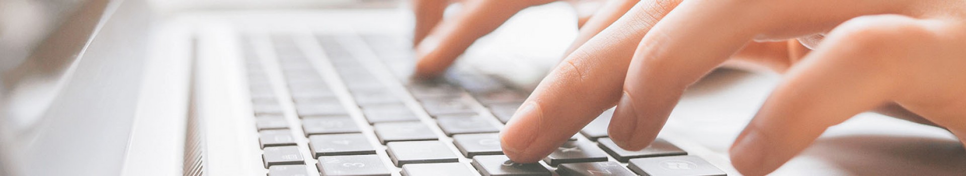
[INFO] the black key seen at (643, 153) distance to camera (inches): 9.7
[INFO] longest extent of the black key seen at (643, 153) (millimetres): 17
